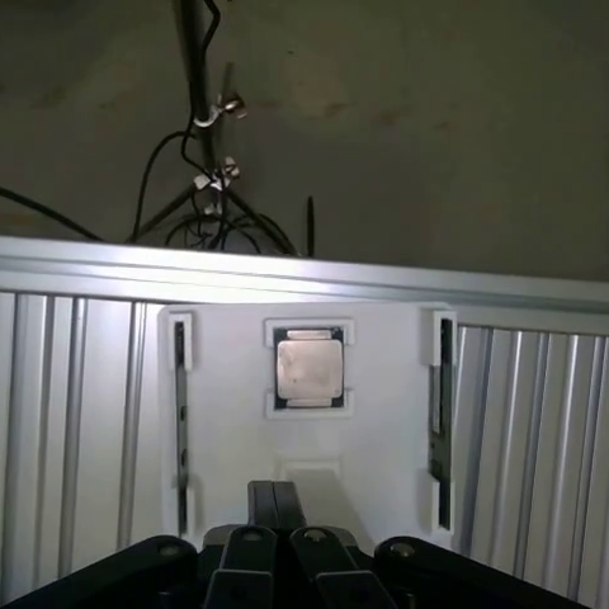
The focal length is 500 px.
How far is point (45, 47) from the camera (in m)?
1.169
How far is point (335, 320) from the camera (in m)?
0.324
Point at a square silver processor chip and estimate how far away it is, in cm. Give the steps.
Location: (308, 352)
Edges: (308, 329), (310, 407)
Apparent size = sqrt((310 - 308)^2 + (407 - 329)^2) = 78 px
Physical size: about 5.0 cm
Distance = focal length * physical size / apparent size = 500 * 5.0 / 78 = 32.1 cm
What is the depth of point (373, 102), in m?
1.199
